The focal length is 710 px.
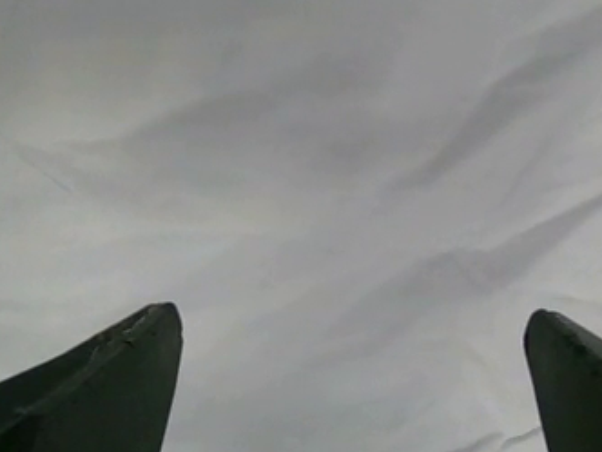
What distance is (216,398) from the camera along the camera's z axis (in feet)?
0.820

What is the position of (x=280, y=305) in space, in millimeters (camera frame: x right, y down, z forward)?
(-7, 27, 242)

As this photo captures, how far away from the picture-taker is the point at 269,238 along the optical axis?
232 mm

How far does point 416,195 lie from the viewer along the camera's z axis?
0.774 feet

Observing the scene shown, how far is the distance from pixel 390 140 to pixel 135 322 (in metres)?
0.121

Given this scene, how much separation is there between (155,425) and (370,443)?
16.0 cm

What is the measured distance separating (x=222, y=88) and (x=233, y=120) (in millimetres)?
10

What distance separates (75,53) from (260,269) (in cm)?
8.6

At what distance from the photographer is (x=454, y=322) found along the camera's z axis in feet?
0.854

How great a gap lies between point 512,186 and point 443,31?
0.061 metres

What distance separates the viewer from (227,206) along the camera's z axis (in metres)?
0.224

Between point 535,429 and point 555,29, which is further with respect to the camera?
point 535,429

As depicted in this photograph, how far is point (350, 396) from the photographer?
26.3 centimetres

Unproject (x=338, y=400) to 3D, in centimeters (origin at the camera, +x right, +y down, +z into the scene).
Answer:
(1.4, 6.5, 26.3)

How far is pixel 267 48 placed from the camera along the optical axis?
208 millimetres

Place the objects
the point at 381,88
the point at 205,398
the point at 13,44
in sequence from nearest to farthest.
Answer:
the point at 13,44, the point at 381,88, the point at 205,398

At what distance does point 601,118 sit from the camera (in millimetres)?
239

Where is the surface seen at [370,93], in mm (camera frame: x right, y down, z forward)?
(22, -41, 219)

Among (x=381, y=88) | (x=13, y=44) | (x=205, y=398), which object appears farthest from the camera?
(x=205, y=398)

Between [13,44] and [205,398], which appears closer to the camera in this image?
[13,44]

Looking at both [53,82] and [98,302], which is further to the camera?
[98,302]

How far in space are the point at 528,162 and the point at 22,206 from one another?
0.163 m

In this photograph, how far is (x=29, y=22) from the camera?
19.4cm
